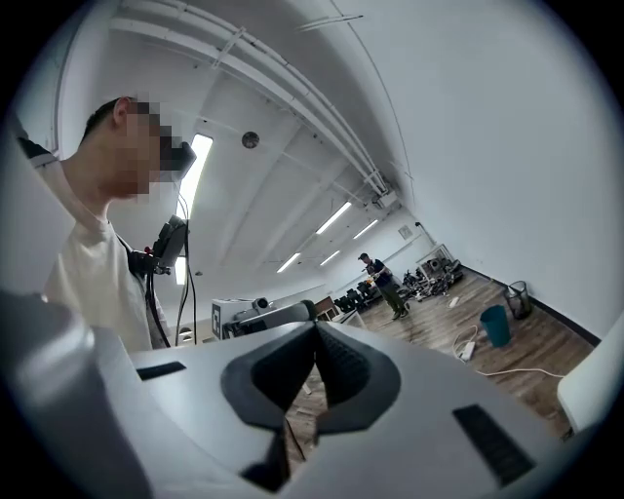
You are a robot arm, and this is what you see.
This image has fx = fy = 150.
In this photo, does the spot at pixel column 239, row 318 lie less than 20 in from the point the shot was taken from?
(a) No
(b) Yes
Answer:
(b) Yes
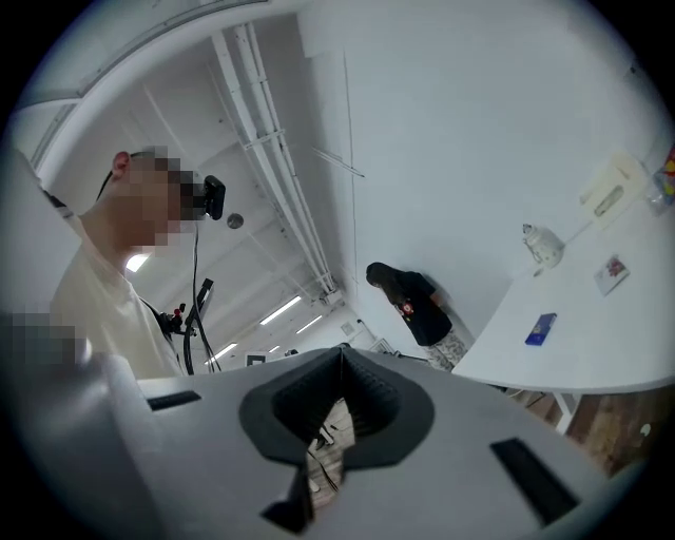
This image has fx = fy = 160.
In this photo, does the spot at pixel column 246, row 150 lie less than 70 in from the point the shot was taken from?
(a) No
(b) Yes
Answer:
(b) Yes
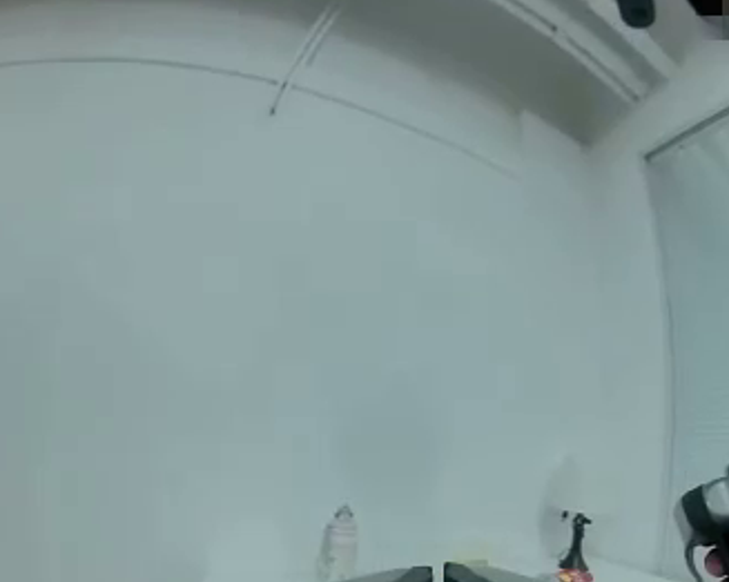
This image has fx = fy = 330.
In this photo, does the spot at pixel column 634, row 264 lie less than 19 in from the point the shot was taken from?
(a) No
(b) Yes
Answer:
(a) No
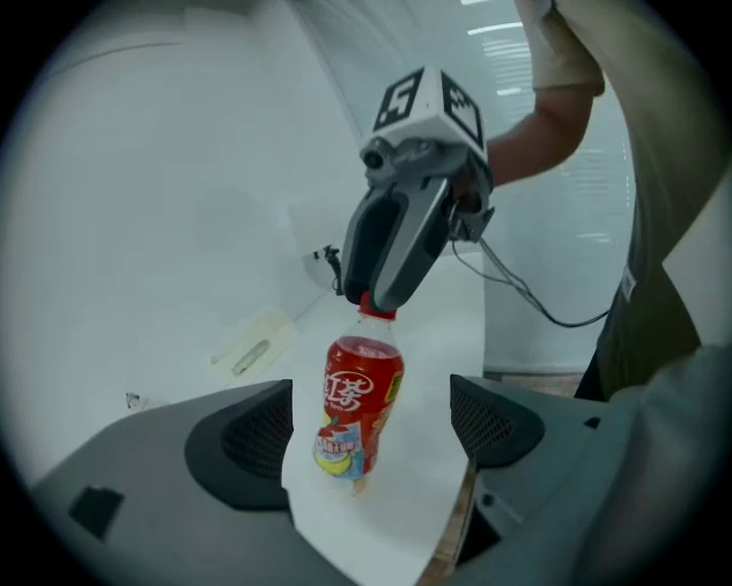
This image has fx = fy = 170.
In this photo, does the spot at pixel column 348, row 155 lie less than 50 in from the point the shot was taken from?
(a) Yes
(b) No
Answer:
(a) Yes
